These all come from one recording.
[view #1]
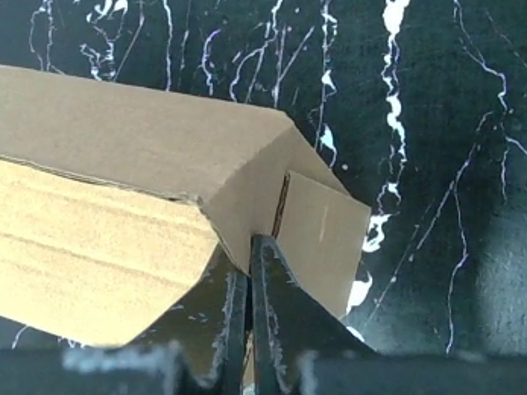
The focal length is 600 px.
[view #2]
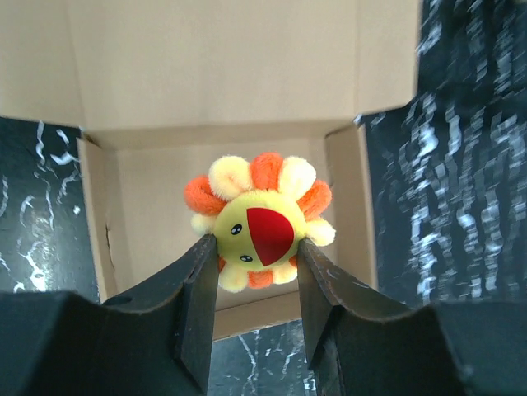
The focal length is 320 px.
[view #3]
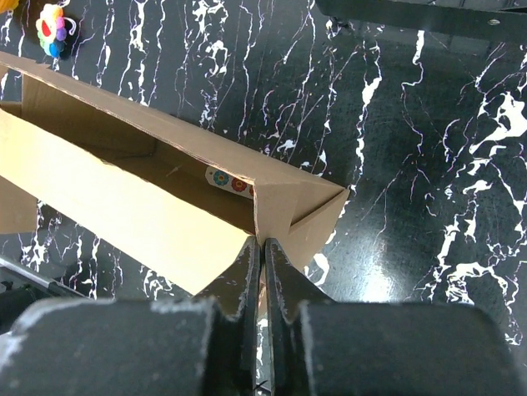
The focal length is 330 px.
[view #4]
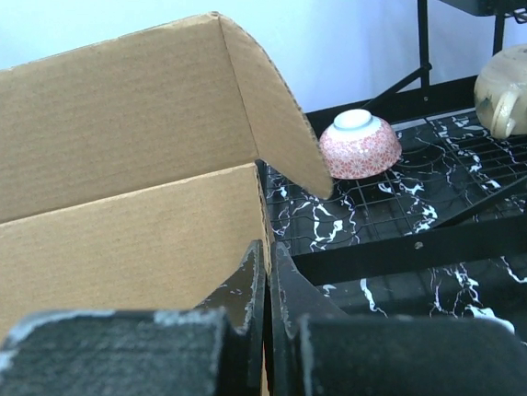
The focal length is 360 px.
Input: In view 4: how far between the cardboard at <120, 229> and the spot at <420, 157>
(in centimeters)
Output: Approx. 45.3 centimeters
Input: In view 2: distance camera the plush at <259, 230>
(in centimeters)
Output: Approx. 13.5 centimeters
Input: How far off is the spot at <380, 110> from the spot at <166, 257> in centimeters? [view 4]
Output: Approx. 44.5 centimeters
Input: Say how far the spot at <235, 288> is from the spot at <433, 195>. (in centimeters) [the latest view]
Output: Approx. 40.9 centimeters
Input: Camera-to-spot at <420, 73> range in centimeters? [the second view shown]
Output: Approx. 44.1 centimeters
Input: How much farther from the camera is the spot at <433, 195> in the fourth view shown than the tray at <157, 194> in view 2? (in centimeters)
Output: 12.0 centimeters
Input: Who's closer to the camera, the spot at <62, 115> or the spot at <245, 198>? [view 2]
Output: The spot at <245, 198>
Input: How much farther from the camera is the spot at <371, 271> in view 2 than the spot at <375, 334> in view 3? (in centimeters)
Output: 31.2 centimeters
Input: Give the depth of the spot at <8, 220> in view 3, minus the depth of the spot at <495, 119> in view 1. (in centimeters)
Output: 19.4 centimeters
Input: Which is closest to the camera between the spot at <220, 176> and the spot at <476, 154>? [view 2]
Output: The spot at <220, 176>
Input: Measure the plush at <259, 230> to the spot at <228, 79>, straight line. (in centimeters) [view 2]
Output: Approx. 18.1 centimeters
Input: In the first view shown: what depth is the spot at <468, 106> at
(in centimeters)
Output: Approx. 31.4 centimeters
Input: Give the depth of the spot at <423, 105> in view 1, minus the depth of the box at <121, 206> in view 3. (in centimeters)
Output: 10.8 centimeters
